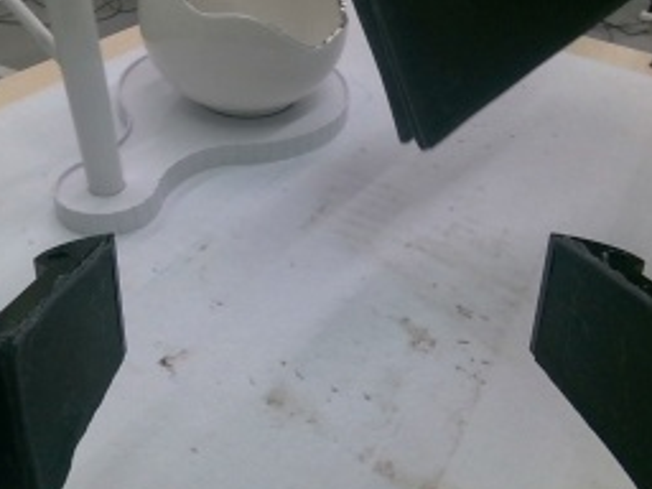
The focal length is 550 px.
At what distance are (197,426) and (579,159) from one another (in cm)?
32.2

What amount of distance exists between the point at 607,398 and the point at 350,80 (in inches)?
15.82

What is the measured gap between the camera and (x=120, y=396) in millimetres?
221

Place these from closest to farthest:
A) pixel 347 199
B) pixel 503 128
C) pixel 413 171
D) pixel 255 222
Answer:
pixel 255 222 < pixel 347 199 < pixel 413 171 < pixel 503 128

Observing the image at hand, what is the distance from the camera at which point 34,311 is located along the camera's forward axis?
0.243 ft

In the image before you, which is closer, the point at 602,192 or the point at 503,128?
the point at 602,192

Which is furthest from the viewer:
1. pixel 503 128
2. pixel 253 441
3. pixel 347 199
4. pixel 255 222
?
pixel 503 128

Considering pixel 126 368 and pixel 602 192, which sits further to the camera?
pixel 602 192

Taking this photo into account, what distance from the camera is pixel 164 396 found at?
0.734ft

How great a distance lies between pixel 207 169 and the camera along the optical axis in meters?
0.345

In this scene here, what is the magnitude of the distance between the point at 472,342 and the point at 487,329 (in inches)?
0.48

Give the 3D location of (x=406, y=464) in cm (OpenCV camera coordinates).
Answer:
(3.1, 8.6, 21.5)

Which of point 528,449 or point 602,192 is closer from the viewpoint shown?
point 528,449

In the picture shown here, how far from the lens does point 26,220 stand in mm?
294

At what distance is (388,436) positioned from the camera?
0.223m

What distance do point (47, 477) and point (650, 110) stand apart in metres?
0.516

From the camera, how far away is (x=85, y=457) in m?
0.200

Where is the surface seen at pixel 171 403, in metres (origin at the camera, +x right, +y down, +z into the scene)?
(-0.064, 0.066, 0.222)

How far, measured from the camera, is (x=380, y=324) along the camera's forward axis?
0.267m

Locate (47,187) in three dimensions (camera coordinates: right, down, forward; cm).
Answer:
(-16.6, -3.4, 31.7)

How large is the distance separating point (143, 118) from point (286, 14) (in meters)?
0.127

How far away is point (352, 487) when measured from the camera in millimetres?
206

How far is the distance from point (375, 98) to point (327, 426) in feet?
0.949
